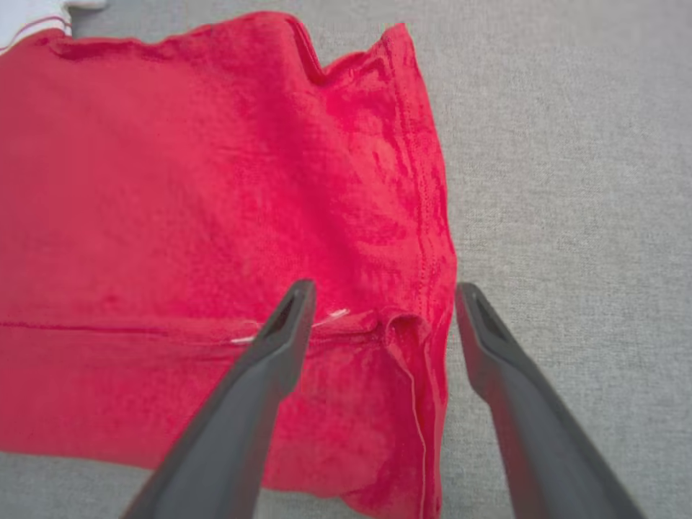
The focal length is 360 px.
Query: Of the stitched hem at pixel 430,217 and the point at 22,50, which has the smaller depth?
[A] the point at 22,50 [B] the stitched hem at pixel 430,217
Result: B
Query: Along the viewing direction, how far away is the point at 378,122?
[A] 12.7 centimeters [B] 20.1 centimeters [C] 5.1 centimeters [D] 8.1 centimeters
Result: B
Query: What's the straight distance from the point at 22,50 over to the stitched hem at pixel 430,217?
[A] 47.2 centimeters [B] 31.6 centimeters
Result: B
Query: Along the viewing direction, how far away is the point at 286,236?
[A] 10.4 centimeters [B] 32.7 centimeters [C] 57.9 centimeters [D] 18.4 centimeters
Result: D
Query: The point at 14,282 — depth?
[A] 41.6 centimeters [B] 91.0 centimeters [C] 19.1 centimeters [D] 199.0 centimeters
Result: C
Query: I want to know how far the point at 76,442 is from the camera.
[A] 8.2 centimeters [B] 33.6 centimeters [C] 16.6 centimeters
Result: C
